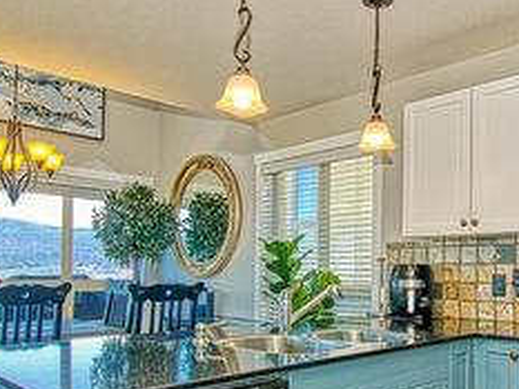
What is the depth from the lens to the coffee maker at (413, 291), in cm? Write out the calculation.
Edge pixels: (410, 263), (410, 324)
True size parallel to the image plane ≈ 34.3 cm
Size in the image = 324 − 263 = 61 px
Focal length ≈ 530 px
Depth = focal length × true size / size in the image = 530 × 34.3 / 61 = 298.0 cm
